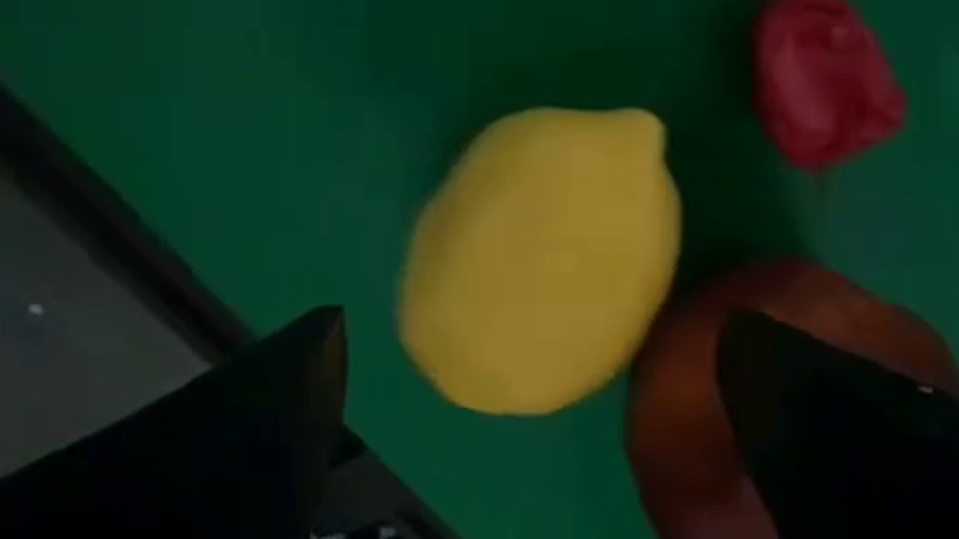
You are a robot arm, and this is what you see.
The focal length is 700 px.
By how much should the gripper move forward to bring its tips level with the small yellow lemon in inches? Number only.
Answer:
0.7
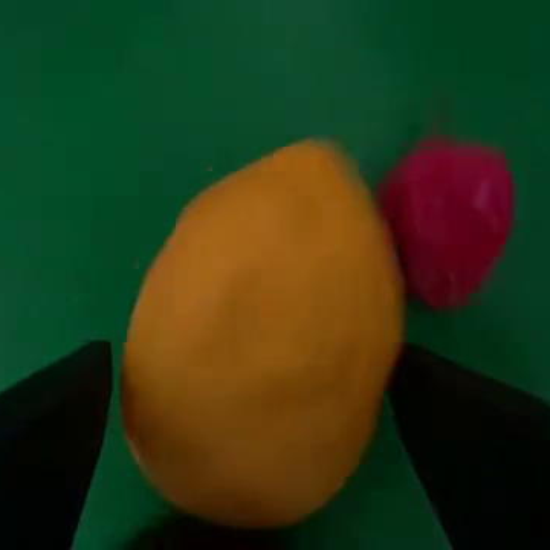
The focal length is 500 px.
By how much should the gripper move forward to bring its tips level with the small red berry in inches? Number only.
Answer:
0.3
